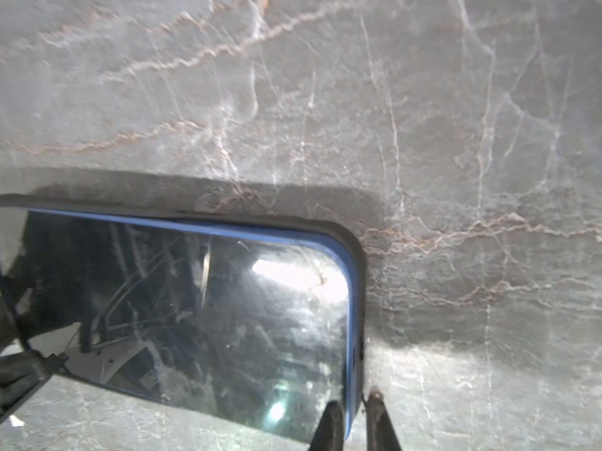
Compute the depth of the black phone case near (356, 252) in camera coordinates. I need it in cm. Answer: 9.8 cm
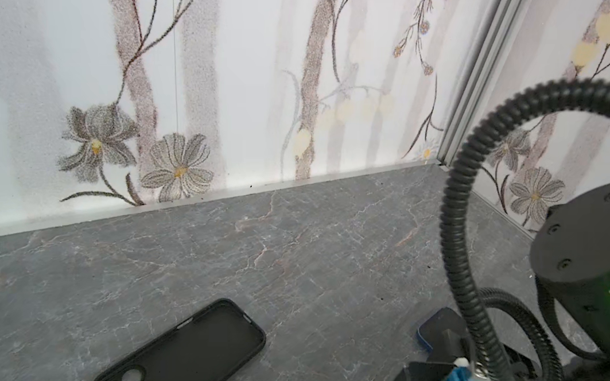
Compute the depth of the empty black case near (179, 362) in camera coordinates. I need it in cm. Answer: 36.3 cm
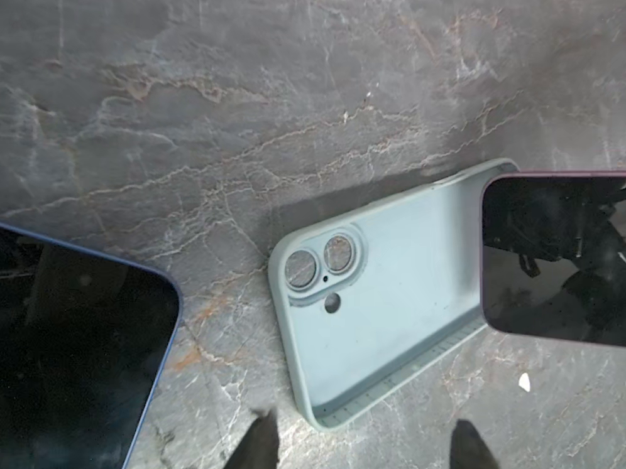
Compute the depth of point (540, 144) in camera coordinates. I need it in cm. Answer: 23.8 cm
